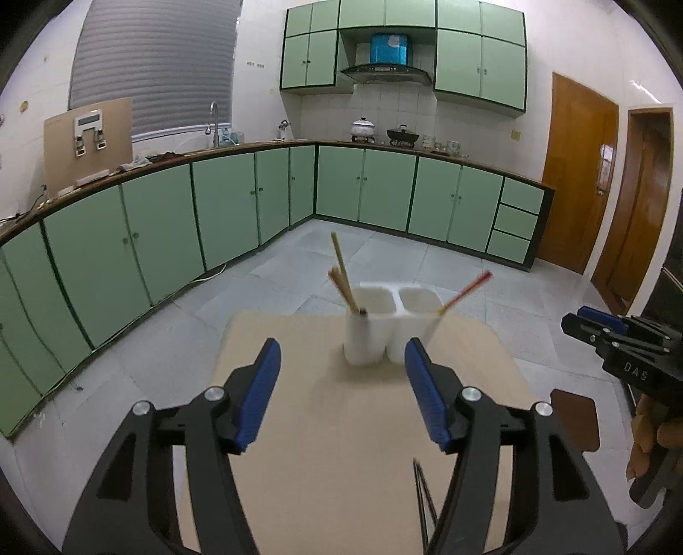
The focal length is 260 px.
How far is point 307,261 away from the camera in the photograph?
181.8 centimetres

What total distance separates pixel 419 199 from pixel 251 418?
7.375ft

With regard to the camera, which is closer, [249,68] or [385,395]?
[385,395]

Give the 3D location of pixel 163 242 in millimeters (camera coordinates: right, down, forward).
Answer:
(-950, -197, 1144)

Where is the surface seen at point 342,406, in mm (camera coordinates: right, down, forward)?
(-1, 190, 362)

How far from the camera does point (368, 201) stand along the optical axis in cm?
229.8

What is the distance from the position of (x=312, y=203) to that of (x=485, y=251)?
167.9 centimetres

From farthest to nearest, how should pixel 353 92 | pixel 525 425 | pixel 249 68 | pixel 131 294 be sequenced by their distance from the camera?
pixel 353 92
pixel 249 68
pixel 131 294
pixel 525 425

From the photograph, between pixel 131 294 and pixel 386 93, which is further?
pixel 386 93

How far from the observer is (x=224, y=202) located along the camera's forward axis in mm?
1463

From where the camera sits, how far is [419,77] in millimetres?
1726

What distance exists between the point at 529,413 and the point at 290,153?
2.176 meters

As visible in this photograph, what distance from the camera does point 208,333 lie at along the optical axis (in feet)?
3.744

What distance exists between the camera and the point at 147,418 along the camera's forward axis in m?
0.058

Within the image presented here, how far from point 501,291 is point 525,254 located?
600mm

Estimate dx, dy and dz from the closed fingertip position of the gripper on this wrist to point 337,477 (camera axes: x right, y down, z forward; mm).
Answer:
(-7, 215, 133)

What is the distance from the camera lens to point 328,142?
216.8cm

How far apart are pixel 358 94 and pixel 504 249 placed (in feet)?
6.967

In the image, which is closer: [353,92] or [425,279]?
[425,279]

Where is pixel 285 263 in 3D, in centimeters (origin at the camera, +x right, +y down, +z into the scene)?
(-39.8, -11.6, 178.4)

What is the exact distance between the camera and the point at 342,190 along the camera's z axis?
2.346m

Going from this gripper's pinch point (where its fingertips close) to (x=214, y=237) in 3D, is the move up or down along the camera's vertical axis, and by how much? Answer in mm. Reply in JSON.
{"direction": "up", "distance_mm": 298}

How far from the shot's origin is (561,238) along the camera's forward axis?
2046mm

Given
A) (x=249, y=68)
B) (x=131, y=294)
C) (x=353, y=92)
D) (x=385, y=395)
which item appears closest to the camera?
(x=385, y=395)

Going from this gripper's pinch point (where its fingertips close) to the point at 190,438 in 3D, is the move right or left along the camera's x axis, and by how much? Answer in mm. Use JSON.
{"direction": "left", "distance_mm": 44}

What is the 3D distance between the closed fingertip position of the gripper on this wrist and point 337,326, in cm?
38.7

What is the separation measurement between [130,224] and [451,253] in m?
2.263
